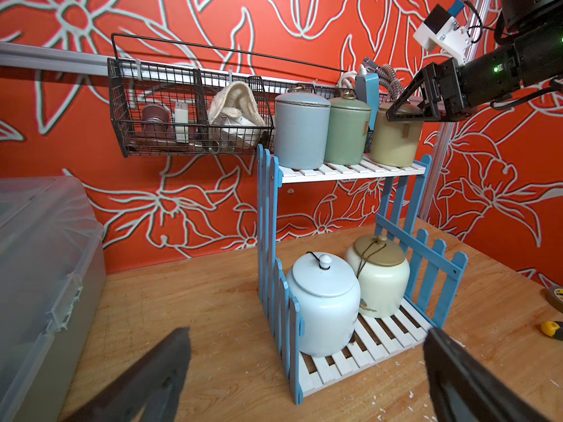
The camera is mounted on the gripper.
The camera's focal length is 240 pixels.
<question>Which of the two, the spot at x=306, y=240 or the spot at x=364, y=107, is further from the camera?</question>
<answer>spot at x=306, y=240</answer>
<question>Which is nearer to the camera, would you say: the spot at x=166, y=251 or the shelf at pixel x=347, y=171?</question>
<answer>shelf at pixel x=347, y=171</answer>
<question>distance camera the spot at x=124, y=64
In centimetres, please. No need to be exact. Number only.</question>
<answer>42</answer>
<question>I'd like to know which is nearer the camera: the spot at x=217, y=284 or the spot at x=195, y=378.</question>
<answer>spot at x=195, y=378</answer>
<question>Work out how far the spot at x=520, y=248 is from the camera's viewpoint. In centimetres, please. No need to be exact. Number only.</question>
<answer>64</answer>
